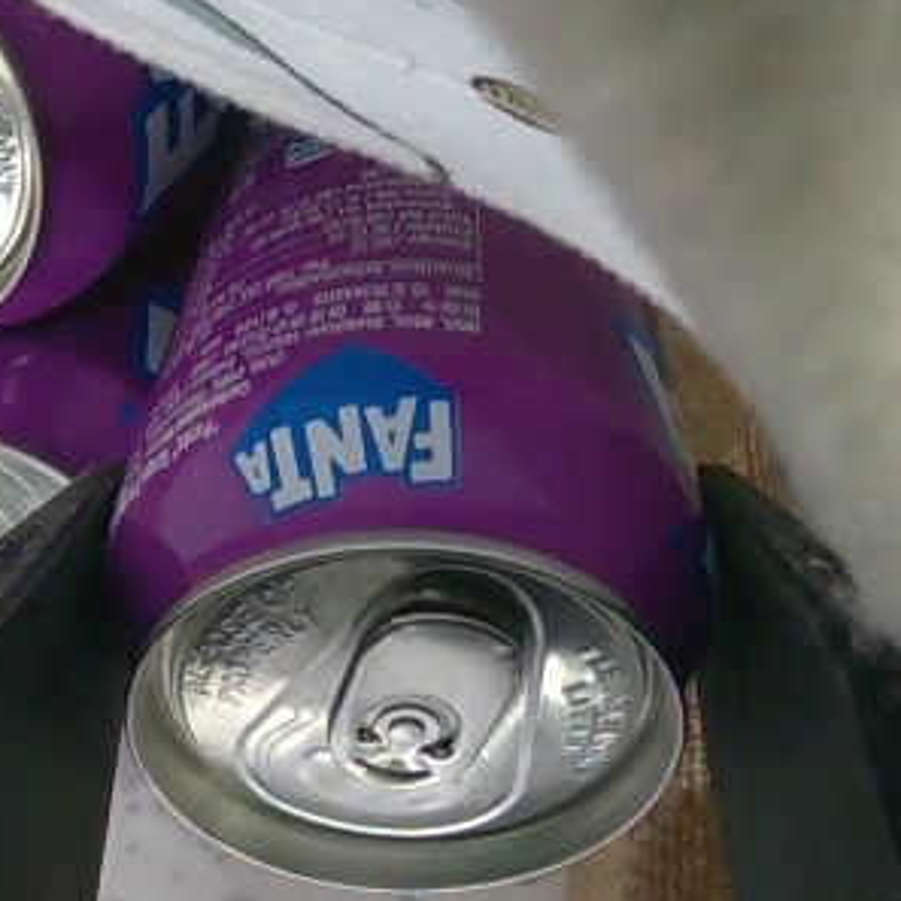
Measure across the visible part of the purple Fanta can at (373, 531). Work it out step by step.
Physical size ≈ 5.7 cm
Opposite edges: (137, 450), (699, 643)
Size in pixels = √((699 − 137)² + (643 − 450)²) = 594 px
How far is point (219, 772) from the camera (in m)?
0.117
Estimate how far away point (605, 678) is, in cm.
10.9
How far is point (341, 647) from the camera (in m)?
0.107
